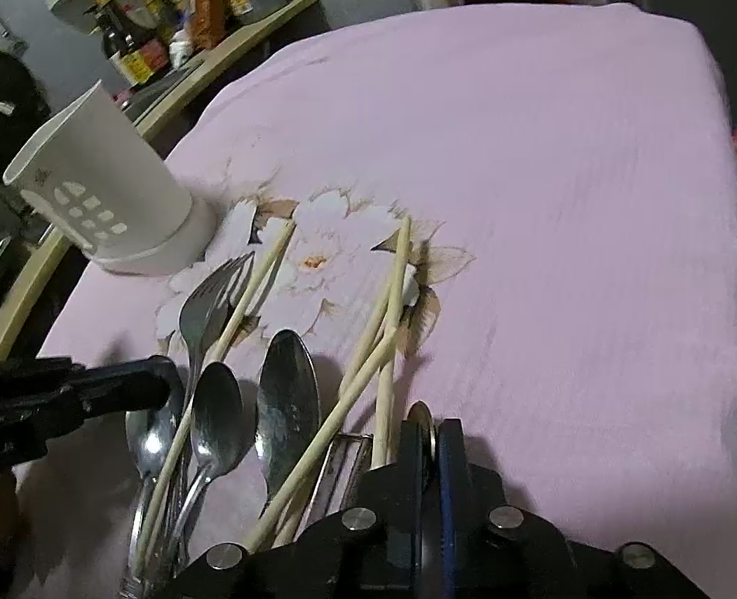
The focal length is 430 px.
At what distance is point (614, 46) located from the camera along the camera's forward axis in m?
0.23

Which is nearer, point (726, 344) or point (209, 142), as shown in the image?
point (726, 344)

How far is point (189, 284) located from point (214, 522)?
0.15 metres

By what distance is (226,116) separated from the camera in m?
0.38

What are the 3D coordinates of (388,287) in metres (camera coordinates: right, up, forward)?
(0.008, 0.005, 0.181)

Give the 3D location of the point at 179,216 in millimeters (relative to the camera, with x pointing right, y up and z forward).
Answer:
(-123, 54, 259)

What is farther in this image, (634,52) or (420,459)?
(634,52)

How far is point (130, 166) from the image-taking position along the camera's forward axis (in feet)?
0.72

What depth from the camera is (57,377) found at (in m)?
0.18

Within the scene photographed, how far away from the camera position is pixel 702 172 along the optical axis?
154 millimetres

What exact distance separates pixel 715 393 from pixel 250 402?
176mm

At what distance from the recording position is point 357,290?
189 millimetres

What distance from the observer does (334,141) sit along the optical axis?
0.27 meters

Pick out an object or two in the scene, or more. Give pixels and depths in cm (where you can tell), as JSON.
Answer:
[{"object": "gold spoon", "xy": [421, 422]}, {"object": "tabletop", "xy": [559, 201], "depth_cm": 17.6}]

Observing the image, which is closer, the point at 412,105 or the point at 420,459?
the point at 420,459

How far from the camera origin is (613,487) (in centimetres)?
10.4

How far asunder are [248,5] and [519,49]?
2.102ft

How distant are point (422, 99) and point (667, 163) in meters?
0.16
